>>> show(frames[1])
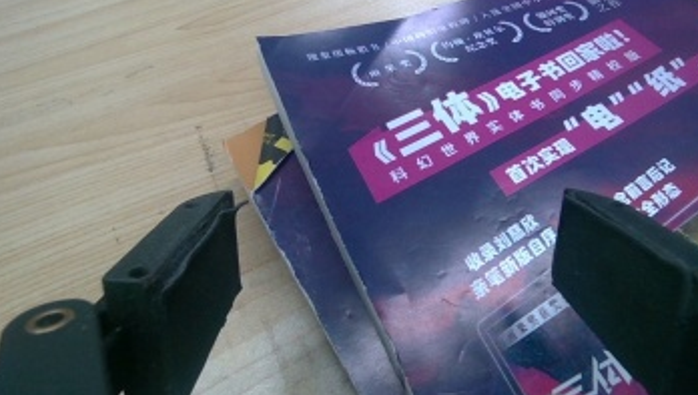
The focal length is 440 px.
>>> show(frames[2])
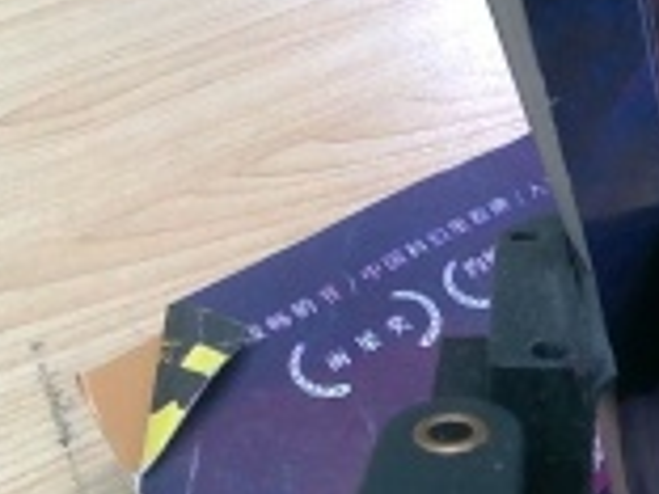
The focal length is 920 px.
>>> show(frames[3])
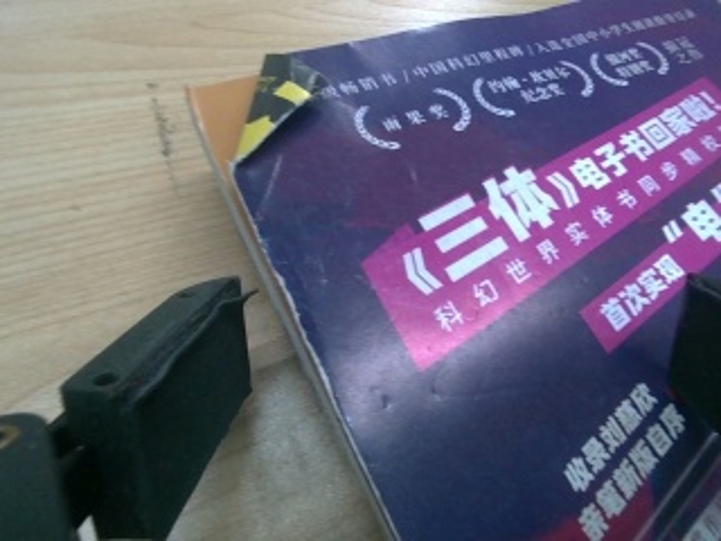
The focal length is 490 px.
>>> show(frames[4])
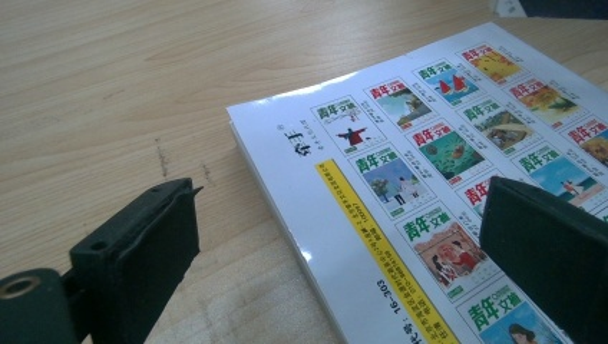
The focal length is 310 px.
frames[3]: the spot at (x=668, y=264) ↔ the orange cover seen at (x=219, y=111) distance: 108 mm
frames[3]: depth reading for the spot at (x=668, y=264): 105 mm
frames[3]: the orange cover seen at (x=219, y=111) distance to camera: 116 mm
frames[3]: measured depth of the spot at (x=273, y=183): 103 mm
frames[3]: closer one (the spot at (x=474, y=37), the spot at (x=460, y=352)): the spot at (x=460, y=352)
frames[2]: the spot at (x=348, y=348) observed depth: 173 mm
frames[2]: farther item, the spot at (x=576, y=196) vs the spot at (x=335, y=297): the spot at (x=335, y=297)
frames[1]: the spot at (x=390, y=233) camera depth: 126 mm
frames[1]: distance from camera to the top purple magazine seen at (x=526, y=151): 141 mm
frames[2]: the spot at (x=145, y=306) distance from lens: 224 mm
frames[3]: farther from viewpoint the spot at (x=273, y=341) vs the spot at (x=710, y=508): the spot at (x=273, y=341)
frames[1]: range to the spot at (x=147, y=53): 233 mm
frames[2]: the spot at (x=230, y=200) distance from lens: 243 mm
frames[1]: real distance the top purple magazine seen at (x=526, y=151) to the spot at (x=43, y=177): 198 mm
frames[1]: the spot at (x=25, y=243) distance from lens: 172 mm
